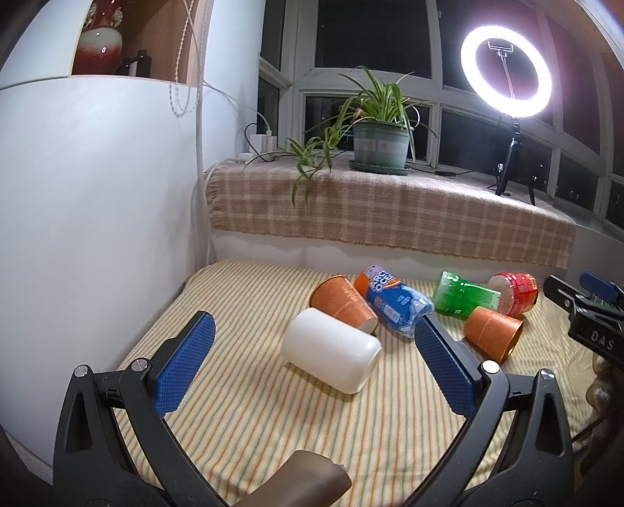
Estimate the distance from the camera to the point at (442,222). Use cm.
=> 41.7
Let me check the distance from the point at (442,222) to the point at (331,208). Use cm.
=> 22.1
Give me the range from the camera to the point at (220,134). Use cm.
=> 51.6
